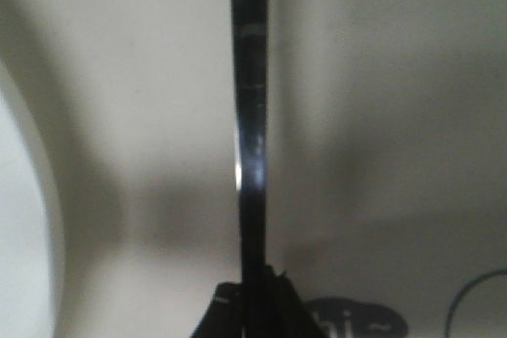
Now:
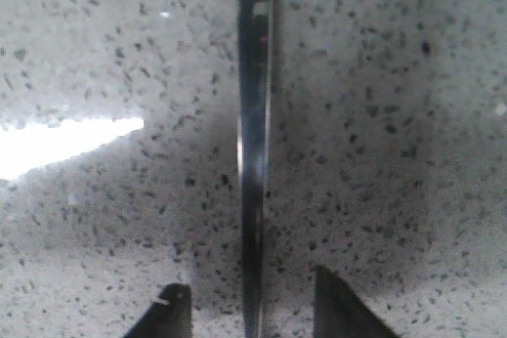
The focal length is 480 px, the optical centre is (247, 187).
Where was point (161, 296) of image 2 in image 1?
on the gripper
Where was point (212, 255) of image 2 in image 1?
out of view
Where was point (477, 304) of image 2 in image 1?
out of view
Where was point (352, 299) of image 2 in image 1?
on the gripper
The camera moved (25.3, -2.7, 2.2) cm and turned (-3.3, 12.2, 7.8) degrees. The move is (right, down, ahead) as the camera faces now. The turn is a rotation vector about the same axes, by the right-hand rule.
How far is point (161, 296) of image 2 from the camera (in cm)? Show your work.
In image 1: it moves with the camera, so can't triangulate
Depth by eye ≈ 10.4 cm
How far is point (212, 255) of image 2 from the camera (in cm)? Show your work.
In image 1: out of view, so can't triangulate
Depth by eye ≈ 13.3 cm
